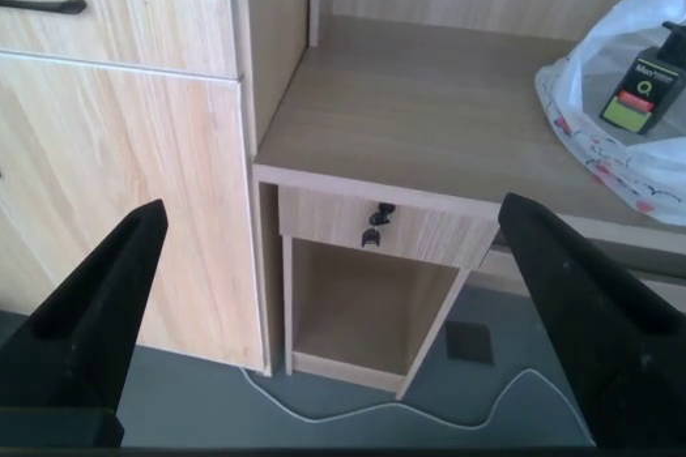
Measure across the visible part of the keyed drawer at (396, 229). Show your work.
Actual span ≈ 28.3 cm
Edges: (280, 208), (488, 246)
Span in the image = √((488 - 280)² + (246 - 208)²) = 211 px
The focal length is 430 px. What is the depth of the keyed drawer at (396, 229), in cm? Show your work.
Distance from the camera = focal length × actual span / span in the image = 430 × 28.3 / 211 = 57.7 cm
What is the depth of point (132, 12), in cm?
41.9
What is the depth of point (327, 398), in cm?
103.4
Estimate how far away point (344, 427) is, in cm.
99.6
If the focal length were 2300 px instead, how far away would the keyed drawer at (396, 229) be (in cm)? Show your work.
Distance from the camera = focal length × actual span / span in the image = 2300 × 28.3 / 211 = 308.5 cm
